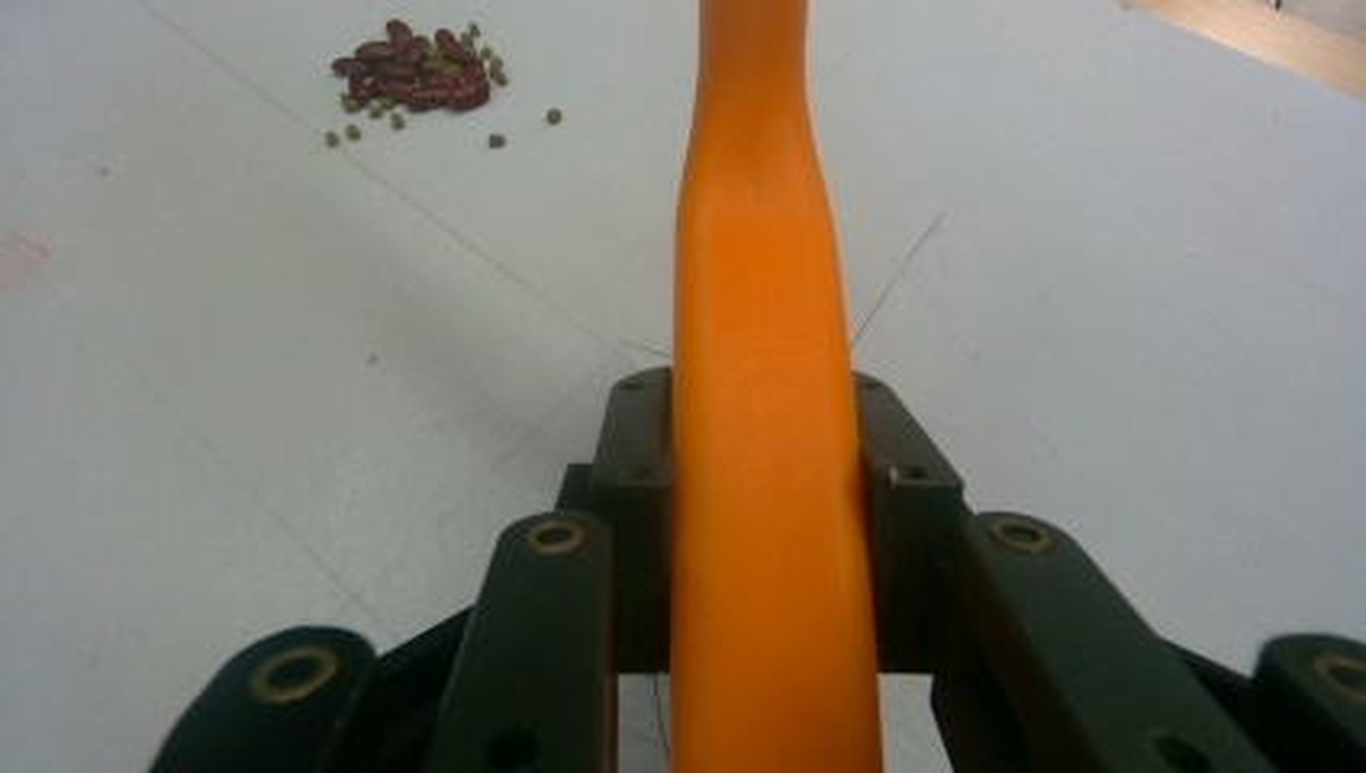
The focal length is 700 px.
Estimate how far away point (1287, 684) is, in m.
0.055
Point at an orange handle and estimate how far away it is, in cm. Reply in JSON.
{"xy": [774, 658], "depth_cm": 7.2}
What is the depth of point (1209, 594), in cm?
17.7
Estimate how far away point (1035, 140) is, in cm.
26.6
